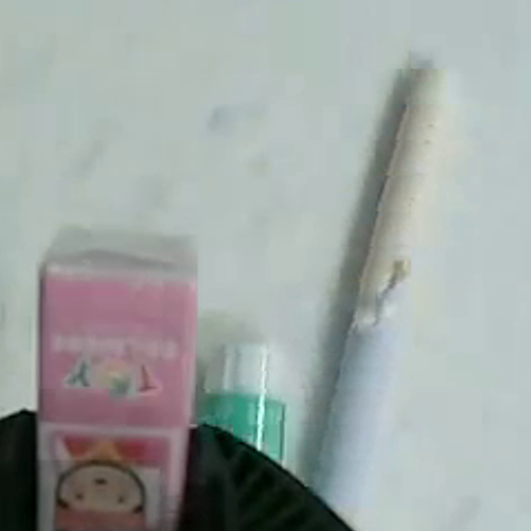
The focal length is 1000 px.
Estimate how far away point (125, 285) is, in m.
0.119
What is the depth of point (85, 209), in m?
0.271
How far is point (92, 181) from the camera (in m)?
0.273
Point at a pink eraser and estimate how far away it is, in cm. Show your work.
Pixel: (118, 341)
Opposite edges: (39, 487), (181, 491)
Apparent size = √((181 − 39)² + (491 − 487)²) = 142 px
Actual size ≈ 1.8 cm
Distance = focal length × actual size / apparent size = 1000 × 1.8 / 142 = 12.7 cm
